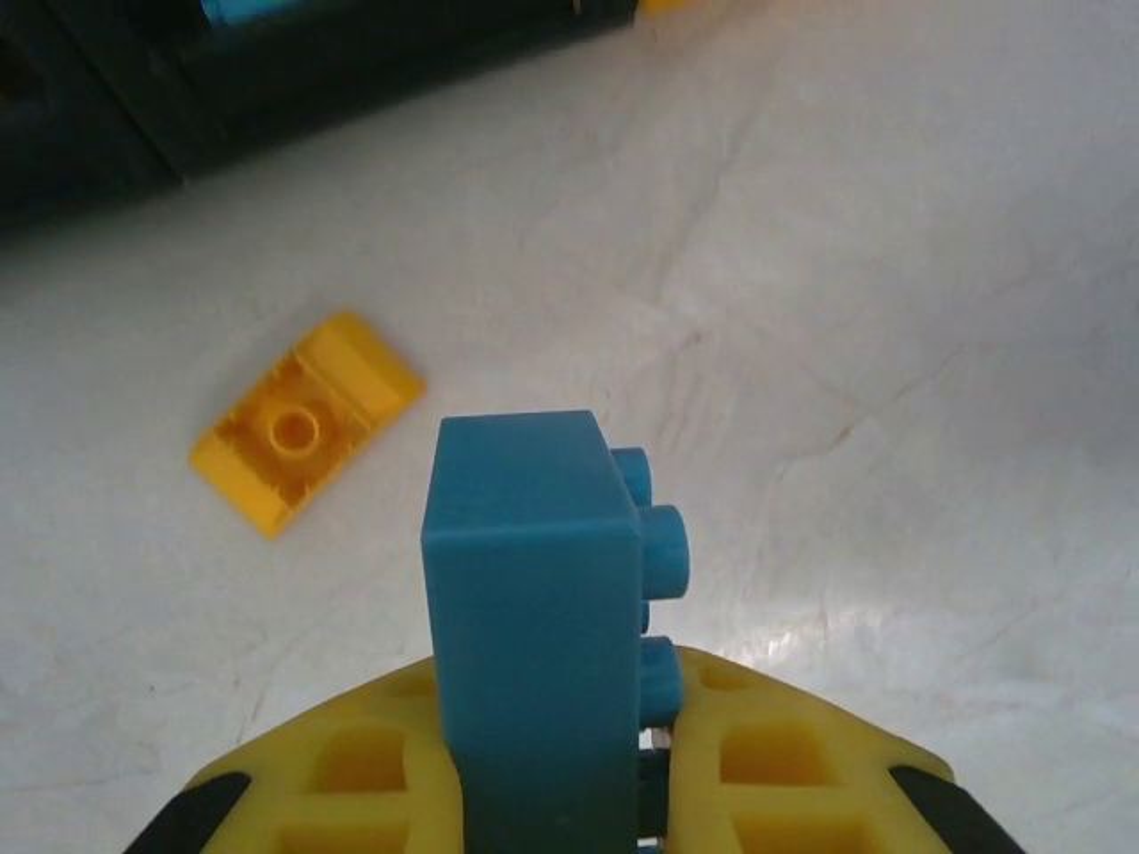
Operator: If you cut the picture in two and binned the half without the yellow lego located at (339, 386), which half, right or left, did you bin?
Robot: right
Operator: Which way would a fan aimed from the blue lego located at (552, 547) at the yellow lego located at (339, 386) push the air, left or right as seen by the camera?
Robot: left
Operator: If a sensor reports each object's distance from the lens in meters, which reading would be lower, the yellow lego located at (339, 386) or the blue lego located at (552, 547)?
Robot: the blue lego
